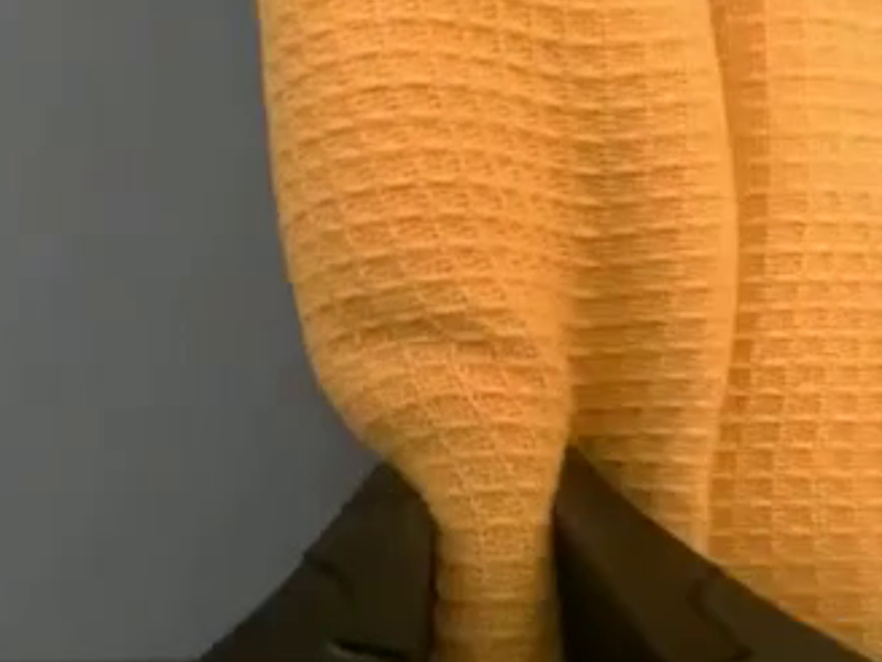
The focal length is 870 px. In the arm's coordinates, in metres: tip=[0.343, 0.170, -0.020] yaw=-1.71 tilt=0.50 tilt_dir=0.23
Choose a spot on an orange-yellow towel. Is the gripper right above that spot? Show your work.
Orange-yellow towel: at (767, 130)
Spot straight below the gripper: (492, 483)
Gap right in the image ~ 0.034 m
Gap up in the image ~ 0.043 m
Image right, in the arm's axes = (cos(yaw), sin(yaw)) = (cos(-1.71), sin(-1.71)) = (-0.139, -0.990)
Image up, in the arm's axes = (-sin(yaw), cos(yaw)) = (0.990, -0.139)
Move = gap right * image right + gap up * image up = 0.034 * (-0.139, -0.990) + 0.043 * (0.990, -0.139) = (0.038, -0.040) m
Target = tip + move = (0.343, 0.170) + (0.038, -0.040) = (0.381, 0.130) m
Length of the move = sqrt(0.038**2 + (-0.040)**2) = 0.055 m
Lined up (within 0.02 m)? 0.055 >= 0.02, so no
